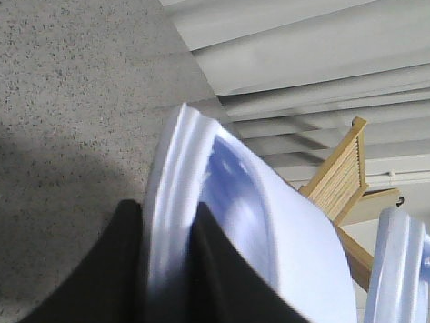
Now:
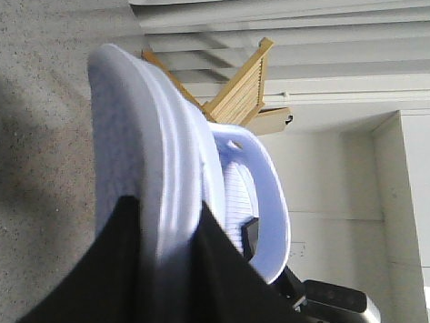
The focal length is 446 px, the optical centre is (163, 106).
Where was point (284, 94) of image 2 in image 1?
[389, 173]
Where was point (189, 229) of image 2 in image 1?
moved
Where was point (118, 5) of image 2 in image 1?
[206, 97]
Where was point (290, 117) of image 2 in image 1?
[401, 199]
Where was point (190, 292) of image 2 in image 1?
on the gripper
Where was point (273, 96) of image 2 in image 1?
[376, 177]
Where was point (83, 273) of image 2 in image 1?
on the gripper
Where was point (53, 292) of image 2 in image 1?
on the gripper
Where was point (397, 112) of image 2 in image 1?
out of view
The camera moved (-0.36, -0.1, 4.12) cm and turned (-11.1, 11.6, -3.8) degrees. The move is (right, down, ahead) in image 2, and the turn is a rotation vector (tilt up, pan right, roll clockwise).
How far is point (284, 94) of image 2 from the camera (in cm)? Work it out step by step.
Same point in image 1: (389, 173)
Lens distortion: small
With the camera's turn undone = (389, 173) rotated by (11.1, -11.6, 3.8) degrees = (281, 95)
Shift in x = 281 - 284 = -3 px, too small to triangulate
Depth ~ 137.8 cm
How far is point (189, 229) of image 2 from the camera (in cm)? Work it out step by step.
Same point in image 1: it moved, so can't triangulate
Depth ~ 9.7 cm
